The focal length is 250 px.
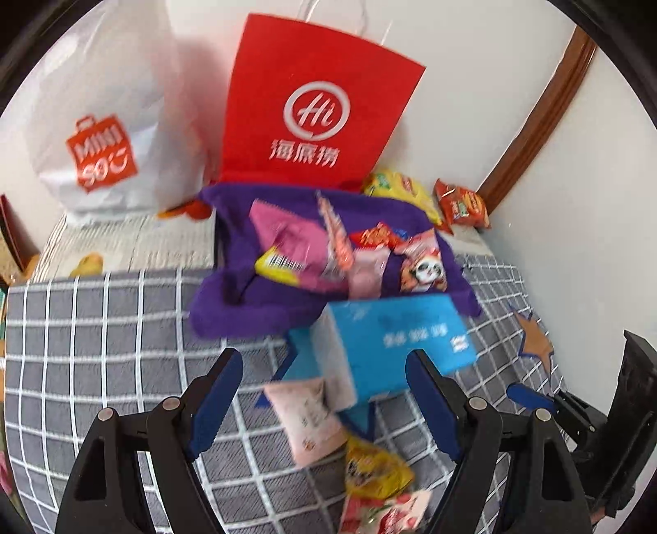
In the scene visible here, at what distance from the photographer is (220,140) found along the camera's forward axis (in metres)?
0.334

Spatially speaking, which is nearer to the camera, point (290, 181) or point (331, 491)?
point (331, 491)

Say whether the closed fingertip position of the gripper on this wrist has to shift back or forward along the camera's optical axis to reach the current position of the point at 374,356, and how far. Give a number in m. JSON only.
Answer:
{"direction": "forward", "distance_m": 0.062}

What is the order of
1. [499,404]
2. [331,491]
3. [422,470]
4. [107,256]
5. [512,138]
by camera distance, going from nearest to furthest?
[331,491] < [422,470] < [107,256] < [499,404] < [512,138]

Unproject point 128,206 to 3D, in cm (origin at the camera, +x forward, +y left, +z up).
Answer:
(24.8, 25.9, 10.5)

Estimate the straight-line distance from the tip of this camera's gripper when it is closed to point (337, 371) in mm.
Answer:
74

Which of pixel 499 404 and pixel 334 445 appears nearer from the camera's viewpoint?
pixel 334 445

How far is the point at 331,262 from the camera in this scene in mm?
258

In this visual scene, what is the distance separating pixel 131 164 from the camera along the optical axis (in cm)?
20.0

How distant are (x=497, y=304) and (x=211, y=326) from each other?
0.459m

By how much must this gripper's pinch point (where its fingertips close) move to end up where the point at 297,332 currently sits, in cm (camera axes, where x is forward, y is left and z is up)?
(11.7, 2.6, -1.1)

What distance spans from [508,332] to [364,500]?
0.373 metres

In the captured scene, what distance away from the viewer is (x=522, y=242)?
536 millimetres

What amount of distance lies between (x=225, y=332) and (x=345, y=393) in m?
0.116

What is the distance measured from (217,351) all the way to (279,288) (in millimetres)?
93

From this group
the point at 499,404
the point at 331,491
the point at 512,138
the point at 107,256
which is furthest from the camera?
the point at 512,138

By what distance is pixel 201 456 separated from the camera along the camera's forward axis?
15.0 cm

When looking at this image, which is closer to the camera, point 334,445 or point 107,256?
point 334,445

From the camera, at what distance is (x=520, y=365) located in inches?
12.15

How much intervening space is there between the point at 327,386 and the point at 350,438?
5.3cm

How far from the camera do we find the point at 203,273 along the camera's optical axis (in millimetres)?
249

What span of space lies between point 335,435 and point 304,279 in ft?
0.491

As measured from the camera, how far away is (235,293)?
235 millimetres

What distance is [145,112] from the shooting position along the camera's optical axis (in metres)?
0.162

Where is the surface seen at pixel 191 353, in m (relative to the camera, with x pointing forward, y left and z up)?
(0.199, 0.119, -0.061)

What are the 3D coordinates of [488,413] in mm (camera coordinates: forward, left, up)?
(62, -54, -42)

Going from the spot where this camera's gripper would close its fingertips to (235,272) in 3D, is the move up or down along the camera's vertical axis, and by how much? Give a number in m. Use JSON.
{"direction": "up", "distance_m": 0.048}
